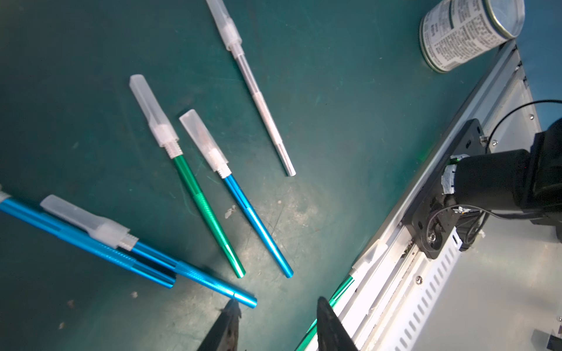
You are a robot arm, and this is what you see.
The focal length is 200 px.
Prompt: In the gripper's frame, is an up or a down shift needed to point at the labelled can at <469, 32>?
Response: up

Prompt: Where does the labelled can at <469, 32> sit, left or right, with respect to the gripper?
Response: right

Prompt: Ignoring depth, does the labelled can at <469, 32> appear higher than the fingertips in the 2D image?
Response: yes

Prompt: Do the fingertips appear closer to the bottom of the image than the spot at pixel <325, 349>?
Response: no

